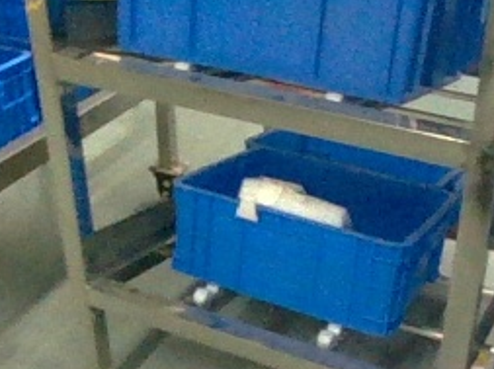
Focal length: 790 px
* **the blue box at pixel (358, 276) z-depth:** 1.23 meters
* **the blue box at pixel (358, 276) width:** 0.46 meters
